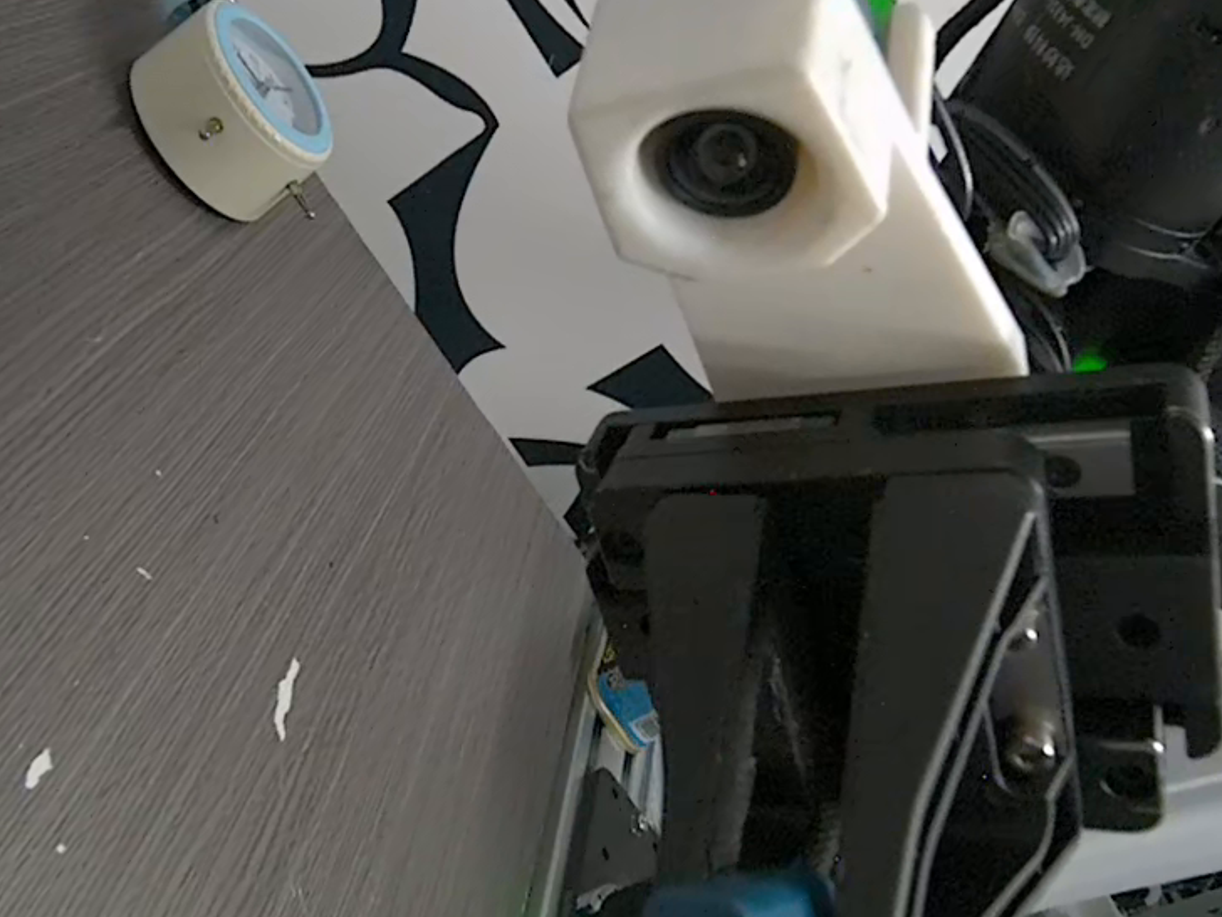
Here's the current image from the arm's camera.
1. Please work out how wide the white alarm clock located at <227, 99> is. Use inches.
~3.1 inches.
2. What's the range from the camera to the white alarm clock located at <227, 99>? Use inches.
~19.3 inches.
